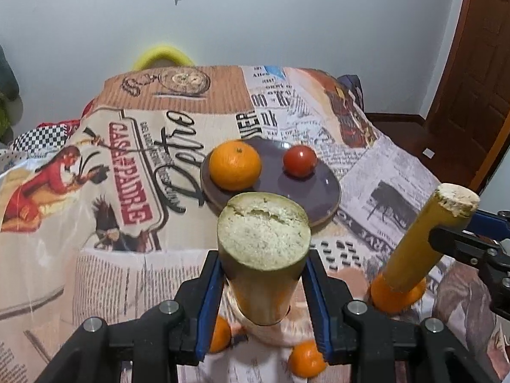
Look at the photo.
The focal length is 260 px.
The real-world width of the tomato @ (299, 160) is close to 50 millimetres.
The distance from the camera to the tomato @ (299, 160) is 367 millimetres.
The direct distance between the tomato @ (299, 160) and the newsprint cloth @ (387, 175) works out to 173 millimetres.
